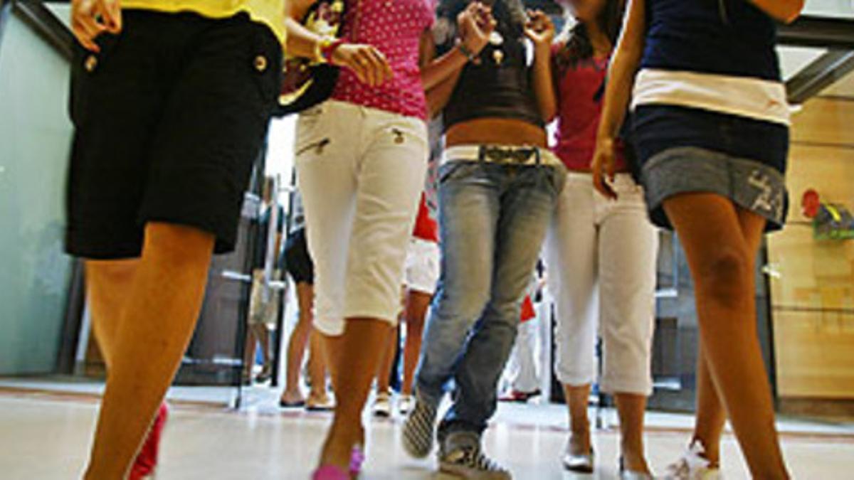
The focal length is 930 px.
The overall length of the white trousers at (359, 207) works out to 0.62 m.
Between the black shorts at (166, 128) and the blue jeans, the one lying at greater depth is the blue jeans.
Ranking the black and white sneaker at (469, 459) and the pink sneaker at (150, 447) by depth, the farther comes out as the black and white sneaker.
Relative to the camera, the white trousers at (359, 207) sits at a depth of 2.52 m.
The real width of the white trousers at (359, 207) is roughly 0.31 m.
